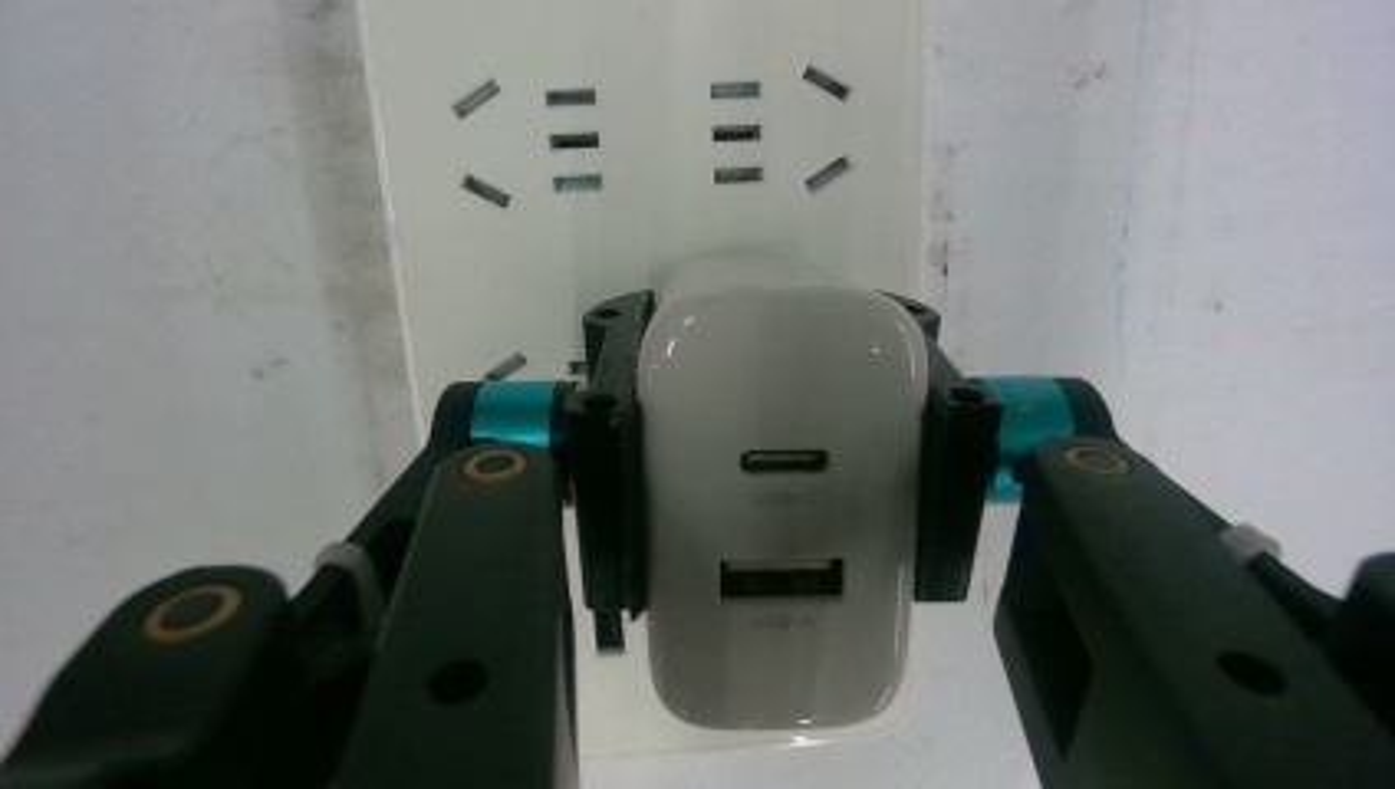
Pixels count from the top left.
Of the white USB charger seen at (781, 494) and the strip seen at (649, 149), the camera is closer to the white USB charger.
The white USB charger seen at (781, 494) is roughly 3.2 cm across.
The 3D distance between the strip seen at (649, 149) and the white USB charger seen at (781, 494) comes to 5.9 cm.
